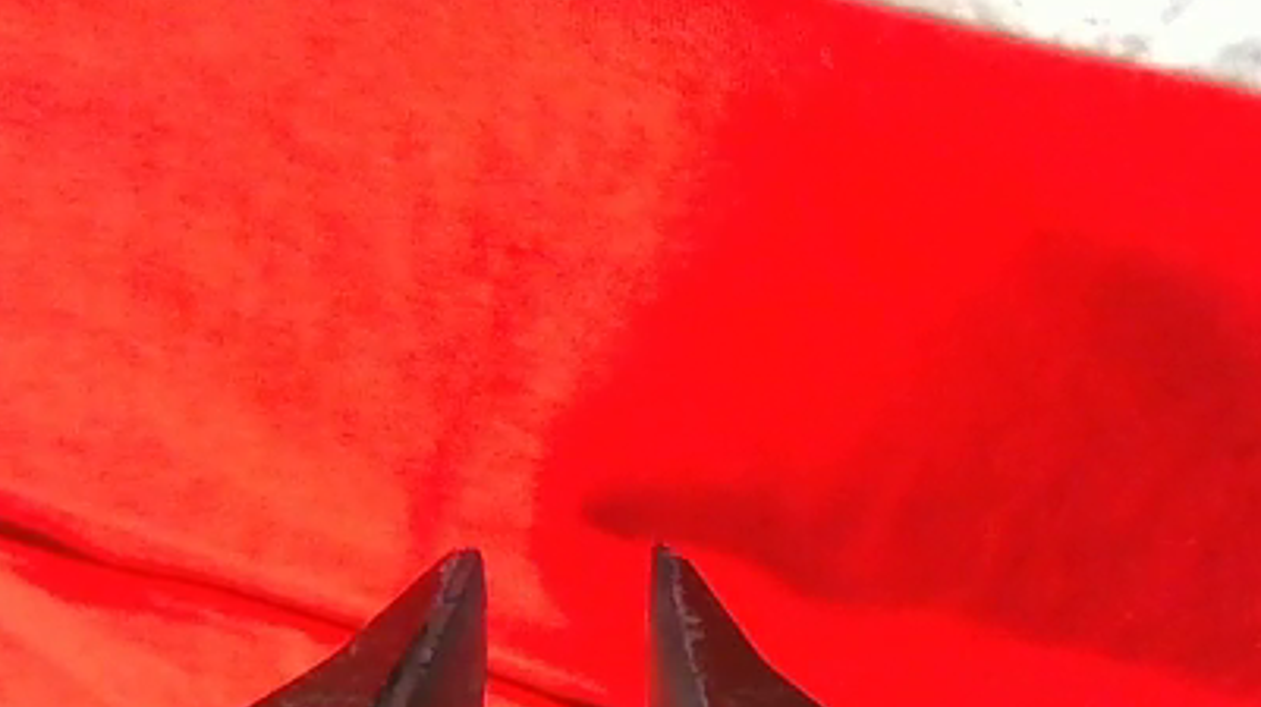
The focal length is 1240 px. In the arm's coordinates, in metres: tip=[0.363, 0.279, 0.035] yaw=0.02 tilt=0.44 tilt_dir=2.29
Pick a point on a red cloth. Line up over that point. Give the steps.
Red cloth: pixel (117, 246)
Where the gripper would land: (609, 497)
Gap right in the picture ~ -0.068 m
Gap up in the picture ~ 0.028 m
Picture right, in the arm's axes = (cos(yaw), sin(yaw)) = (cos(0.02), sin(0.02)) = (1.000, 0.020)
Picture up, in the arm's axes = (-sin(yaw), cos(yaw)) = (-0.020, 1.000)
Move = gap right * picture right + gap up * picture up = -0.068 * (1.000, 0.020) + 0.028 * (-0.020, 1.000) = (-0.069, 0.027) m
Target = tip + move = (0.363, 0.279) + (-0.069, 0.027) = (0.294, 0.306) m
Length of the move = sqrt((-0.069)**2 + 0.027**2) = 0.074 m
Lined up already (within 0.02 m)? 0.074 >= 0.02, so no
